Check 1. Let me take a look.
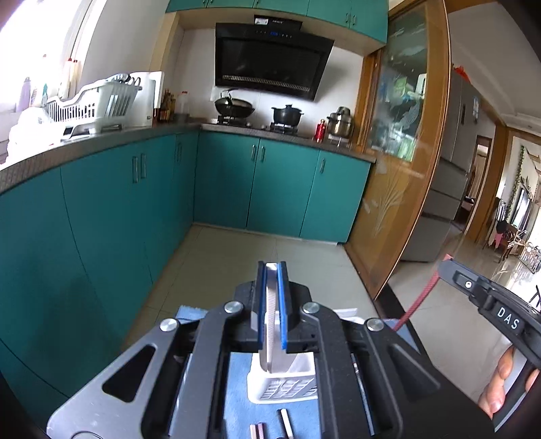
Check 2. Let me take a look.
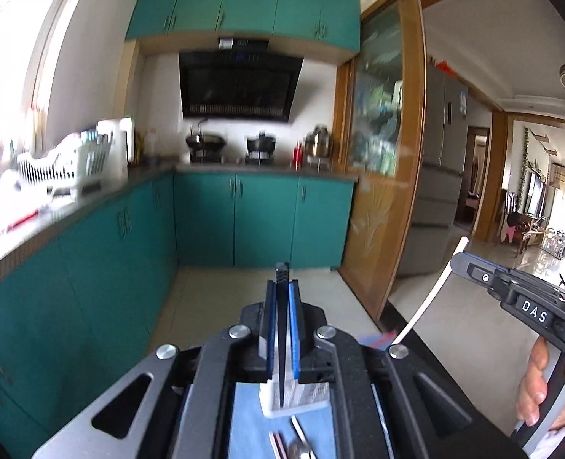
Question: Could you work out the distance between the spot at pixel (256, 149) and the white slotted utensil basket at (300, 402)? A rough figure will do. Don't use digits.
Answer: one hundred sixty-three centimetres

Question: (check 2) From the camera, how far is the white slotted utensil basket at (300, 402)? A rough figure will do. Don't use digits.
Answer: thirty-four centimetres

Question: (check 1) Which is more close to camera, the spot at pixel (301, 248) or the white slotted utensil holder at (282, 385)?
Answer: the white slotted utensil holder at (282, 385)

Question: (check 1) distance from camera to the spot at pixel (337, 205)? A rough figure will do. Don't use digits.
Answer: one hundred fifty-seven centimetres

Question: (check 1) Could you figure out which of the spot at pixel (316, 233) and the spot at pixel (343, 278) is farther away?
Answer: the spot at pixel (316, 233)

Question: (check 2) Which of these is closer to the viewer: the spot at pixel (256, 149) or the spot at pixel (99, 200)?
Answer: the spot at pixel (99, 200)

